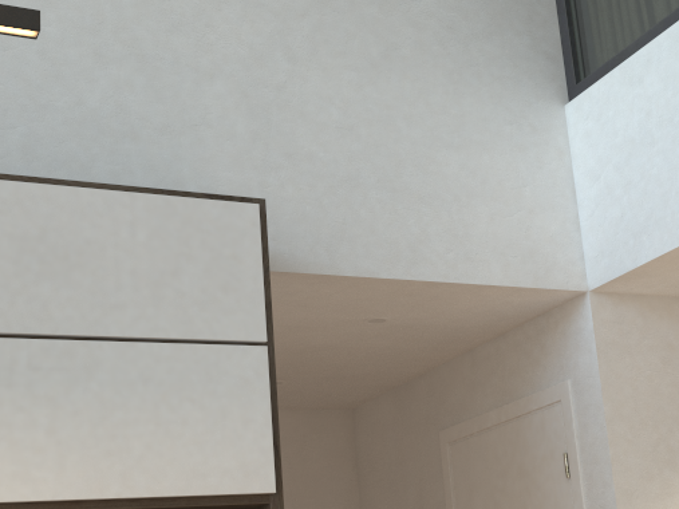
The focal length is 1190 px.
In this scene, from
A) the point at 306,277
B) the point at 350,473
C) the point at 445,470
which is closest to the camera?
the point at 306,277

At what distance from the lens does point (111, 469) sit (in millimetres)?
2857

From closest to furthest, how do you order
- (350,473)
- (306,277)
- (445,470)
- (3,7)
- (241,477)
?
(3,7)
(241,477)
(306,277)
(445,470)
(350,473)

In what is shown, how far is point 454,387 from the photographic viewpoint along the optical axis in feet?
15.9

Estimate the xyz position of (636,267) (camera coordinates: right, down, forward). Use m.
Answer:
(0.97, 0.04, 3.80)

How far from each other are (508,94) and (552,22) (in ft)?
1.31

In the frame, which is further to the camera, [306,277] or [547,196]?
[547,196]

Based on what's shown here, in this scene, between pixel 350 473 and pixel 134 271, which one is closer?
pixel 134 271

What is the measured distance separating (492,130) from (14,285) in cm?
182

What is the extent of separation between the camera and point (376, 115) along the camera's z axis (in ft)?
12.8

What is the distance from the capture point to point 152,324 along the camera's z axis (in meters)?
3.01

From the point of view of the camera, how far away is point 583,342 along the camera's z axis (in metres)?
4.05

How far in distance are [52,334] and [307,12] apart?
1.52 m

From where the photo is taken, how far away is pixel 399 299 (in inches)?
156

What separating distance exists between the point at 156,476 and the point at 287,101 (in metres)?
1.38

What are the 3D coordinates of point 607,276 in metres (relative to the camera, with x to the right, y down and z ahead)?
(0.90, 0.07, 3.94)

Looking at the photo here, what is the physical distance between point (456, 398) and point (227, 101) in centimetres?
175

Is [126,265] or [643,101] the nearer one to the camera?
[126,265]

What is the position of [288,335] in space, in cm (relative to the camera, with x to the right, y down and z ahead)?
(-18, 29, 432)

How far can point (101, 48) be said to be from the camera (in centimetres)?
359

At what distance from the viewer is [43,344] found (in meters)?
2.89

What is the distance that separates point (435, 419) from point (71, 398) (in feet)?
7.79

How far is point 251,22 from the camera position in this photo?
3826 mm
